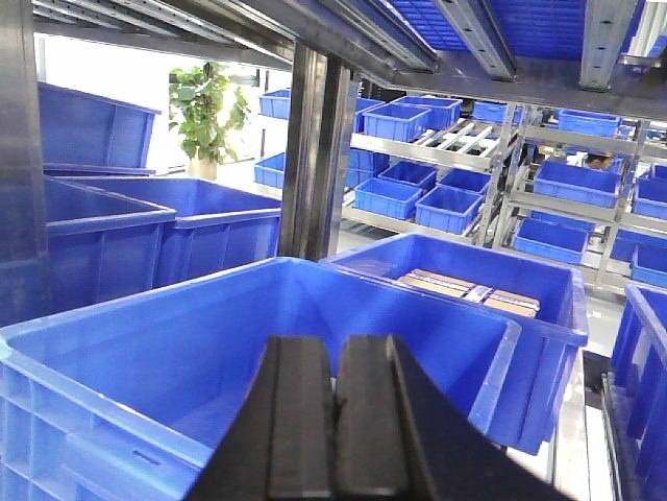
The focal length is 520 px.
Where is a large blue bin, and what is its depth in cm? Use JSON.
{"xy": [89, 129], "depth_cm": 114.6}
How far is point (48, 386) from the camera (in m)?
0.299
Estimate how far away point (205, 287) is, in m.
0.527
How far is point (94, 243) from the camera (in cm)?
66.7
